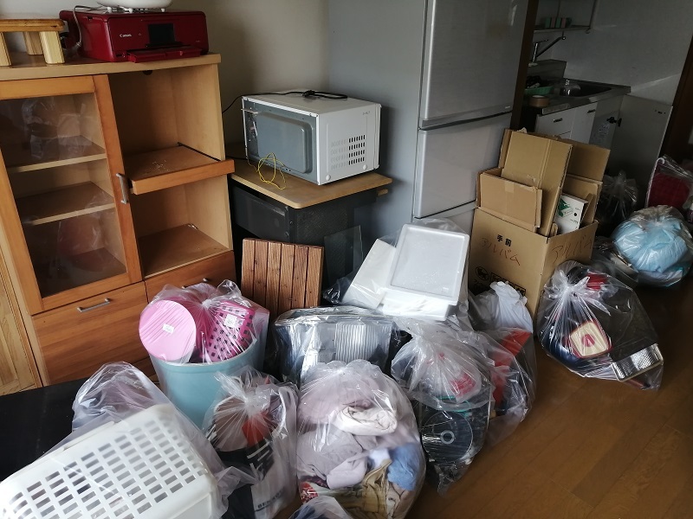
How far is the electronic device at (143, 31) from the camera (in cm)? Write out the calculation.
Edges: (67, 33), (207, 33)
True size: about 51.8 cm
Apparent size = 207 - 67 = 140 px
Focal length: about 540 px
Depth = focal length * true size / apparent size = 540 * 51.8 / 140 = 199.8 cm
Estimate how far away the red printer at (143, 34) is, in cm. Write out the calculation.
Edges: (67, 33), (207, 33)
True size: about 51.8 cm
Apparent size = 207 - 67 = 140 px
Depth = focal length * true size / apparent size = 540 * 51.8 / 140 = 199.8 cm
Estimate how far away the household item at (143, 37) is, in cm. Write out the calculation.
Edges: (67, 33), (207, 33)
True size: about 51.8 cm
Apparent size = 207 - 67 = 140 px
Depth = focal length * true size / apparent size = 540 * 51.8 / 140 = 199.8 cm
